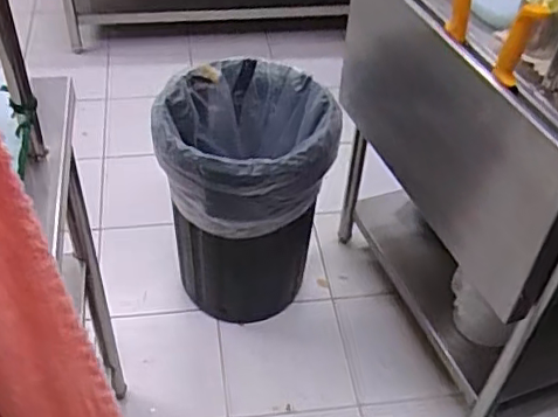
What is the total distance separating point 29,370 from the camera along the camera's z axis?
0.44 m

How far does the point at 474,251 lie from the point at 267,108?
1.837ft

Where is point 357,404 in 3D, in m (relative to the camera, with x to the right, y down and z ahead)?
(0.182, 0.457, 1.582)

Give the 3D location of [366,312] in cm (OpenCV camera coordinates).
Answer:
(22.7, 26.9, 175.7)

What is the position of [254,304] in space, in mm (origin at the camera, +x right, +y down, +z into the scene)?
(-59, 230, 1623)

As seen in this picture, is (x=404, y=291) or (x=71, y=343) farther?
(x=404, y=291)

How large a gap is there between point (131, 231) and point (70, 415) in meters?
1.43

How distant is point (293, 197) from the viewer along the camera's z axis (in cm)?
137.6

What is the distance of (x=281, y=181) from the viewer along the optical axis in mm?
1323

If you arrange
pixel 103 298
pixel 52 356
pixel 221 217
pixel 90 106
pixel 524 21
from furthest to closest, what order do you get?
1. pixel 90 106
2. pixel 221 217
3. pixel 103 298
4. pixel 524 21
5. pixel 52 356

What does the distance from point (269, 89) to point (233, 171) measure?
1.100 ft

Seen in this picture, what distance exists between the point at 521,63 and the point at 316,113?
0.56 meters

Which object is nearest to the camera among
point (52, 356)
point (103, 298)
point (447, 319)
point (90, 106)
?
point (52, 356)

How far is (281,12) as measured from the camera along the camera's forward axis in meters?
2.36

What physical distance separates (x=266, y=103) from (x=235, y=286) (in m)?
0.43

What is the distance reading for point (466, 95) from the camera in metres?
1.27

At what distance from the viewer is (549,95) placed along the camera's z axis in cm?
99.1

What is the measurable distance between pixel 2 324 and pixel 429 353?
4.595 feet

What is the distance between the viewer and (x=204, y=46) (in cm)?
259.9

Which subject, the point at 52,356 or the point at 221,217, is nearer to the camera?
the point at 52,356

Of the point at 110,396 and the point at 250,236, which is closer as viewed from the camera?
the point at 110,396

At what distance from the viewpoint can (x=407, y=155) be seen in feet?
5.07

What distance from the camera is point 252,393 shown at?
5.129 feet
